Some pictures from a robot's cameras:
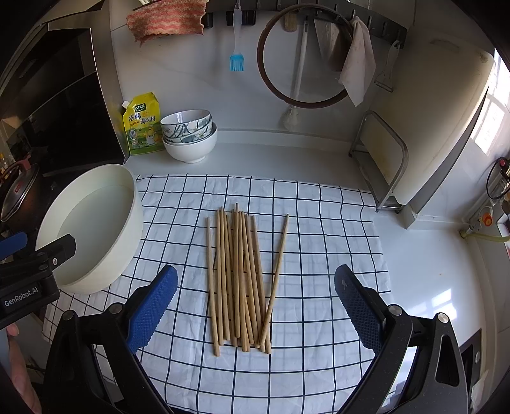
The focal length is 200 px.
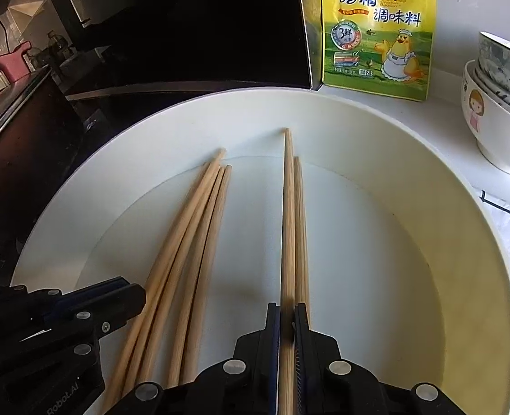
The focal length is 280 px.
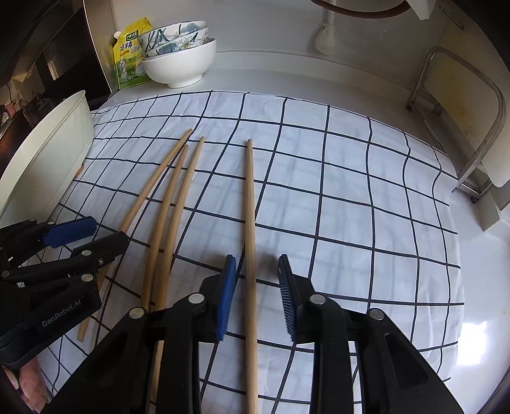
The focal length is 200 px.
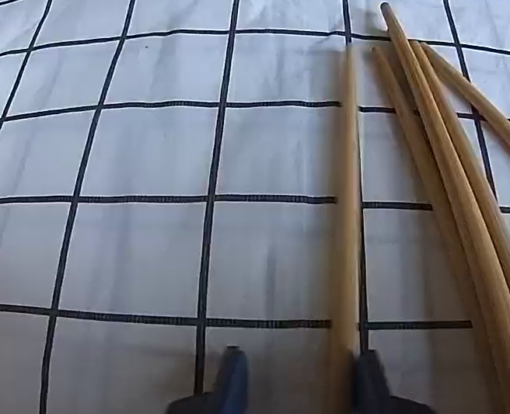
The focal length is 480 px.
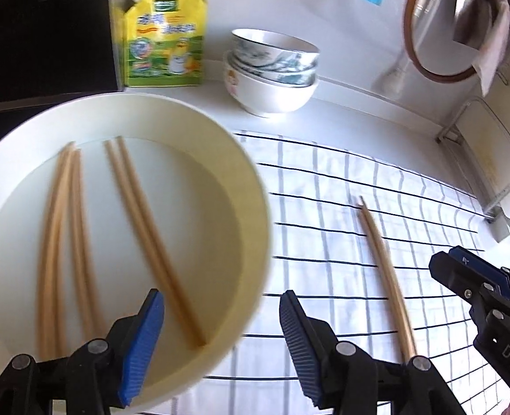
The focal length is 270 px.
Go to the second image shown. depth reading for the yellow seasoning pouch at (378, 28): 23.5 cm
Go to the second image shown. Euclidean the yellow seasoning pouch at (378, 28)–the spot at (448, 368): 31.7 cm
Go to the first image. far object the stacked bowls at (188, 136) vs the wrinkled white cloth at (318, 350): The stacked bowls
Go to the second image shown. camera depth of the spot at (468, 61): 20.9 cm
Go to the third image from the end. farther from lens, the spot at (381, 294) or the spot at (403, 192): The spot at (403, 192)
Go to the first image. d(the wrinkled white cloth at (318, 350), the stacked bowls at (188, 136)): 45.9 cm
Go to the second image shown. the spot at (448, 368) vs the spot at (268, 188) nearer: The spot at (448, 368)
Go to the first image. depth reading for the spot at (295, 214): 37.4 cm
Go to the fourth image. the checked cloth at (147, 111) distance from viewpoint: 17.0 cm
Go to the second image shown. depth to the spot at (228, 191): 20.1 cm
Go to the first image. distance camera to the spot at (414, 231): 36.0 cm
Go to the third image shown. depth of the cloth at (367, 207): 14.7 cm
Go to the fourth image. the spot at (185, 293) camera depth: 13.7 cm
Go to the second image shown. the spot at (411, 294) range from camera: 13.0 cm
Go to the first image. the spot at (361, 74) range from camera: 27.0 cm
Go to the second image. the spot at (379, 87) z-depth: 27.6 cm
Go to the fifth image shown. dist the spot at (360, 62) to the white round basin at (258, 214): 39.2 cm
